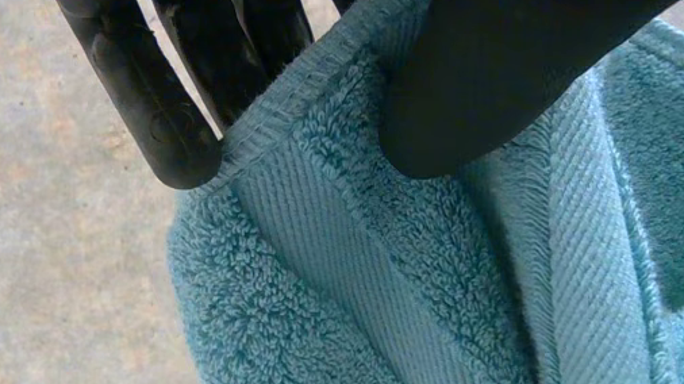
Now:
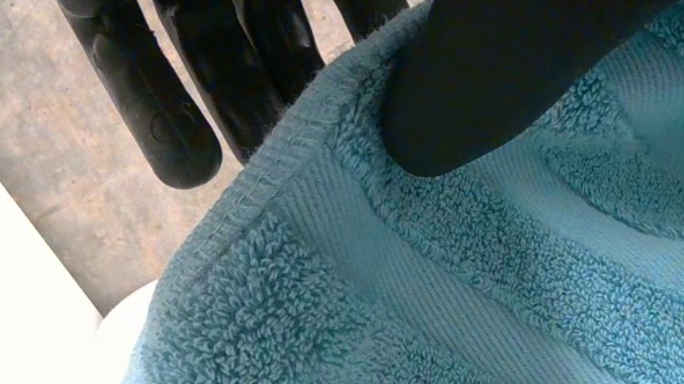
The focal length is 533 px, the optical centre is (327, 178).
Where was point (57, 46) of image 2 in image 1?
out of view
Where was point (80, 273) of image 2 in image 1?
out of view
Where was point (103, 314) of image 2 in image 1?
out of view
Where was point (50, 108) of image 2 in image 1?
out of view
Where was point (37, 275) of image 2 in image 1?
out of view
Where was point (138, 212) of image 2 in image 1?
out of view
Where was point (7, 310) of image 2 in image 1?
out of view
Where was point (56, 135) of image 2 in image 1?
out of view
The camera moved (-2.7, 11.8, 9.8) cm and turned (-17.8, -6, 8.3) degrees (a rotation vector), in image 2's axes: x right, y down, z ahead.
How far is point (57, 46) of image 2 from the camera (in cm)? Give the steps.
Match in image 1: out of view, so can't triangulate
Depth by eye ≈ 57.6 cm
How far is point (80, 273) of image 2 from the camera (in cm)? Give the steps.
Match in image 1: out of view, so can't triangulate
Depth by eye ≈ 64.2 cm
